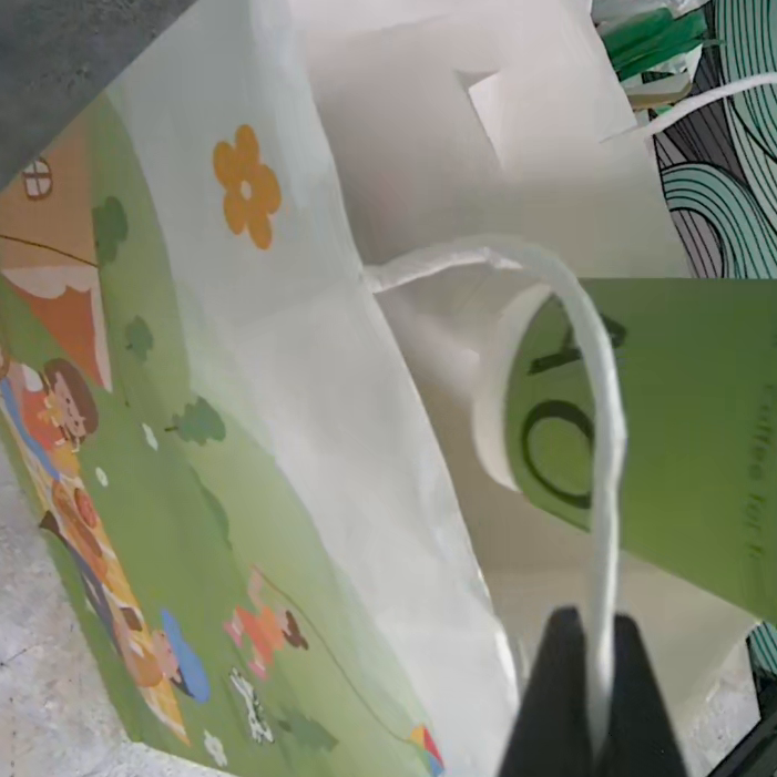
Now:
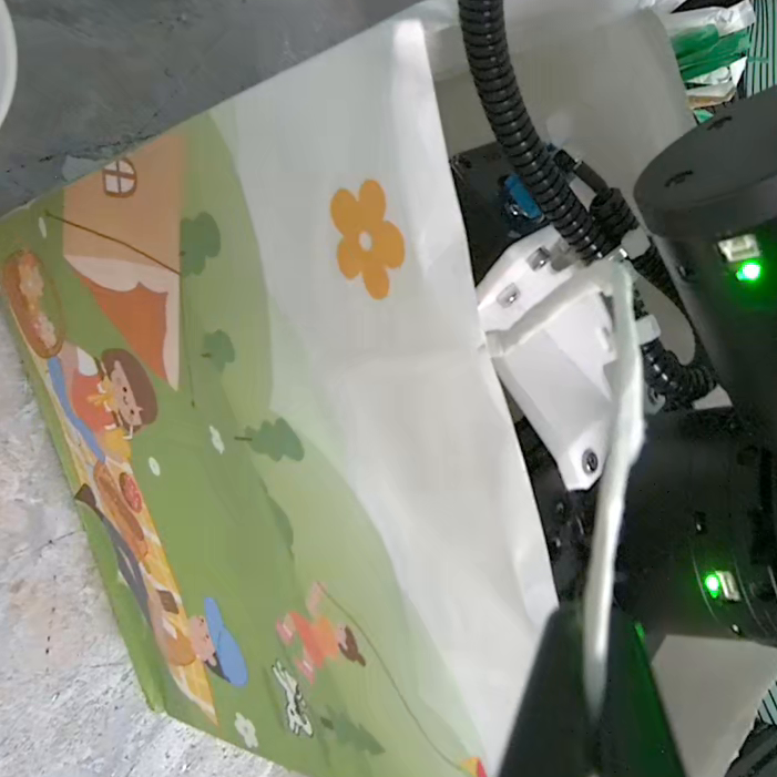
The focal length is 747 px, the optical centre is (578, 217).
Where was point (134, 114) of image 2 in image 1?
hidden
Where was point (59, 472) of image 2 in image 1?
[2, 590]
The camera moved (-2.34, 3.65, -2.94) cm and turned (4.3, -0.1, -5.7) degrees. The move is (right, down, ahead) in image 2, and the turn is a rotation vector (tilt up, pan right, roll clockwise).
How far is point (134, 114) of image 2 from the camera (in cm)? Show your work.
Same point in image 1: hidden, so can't triangulate
Depth by eye ≈ 37.6 cm
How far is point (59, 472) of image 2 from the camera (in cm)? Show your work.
Same point in image 1: (2, 590)
Lens distortion: small, but non-square pixels can throw off triangulation
Depth by eye ≈ 32.0 cm
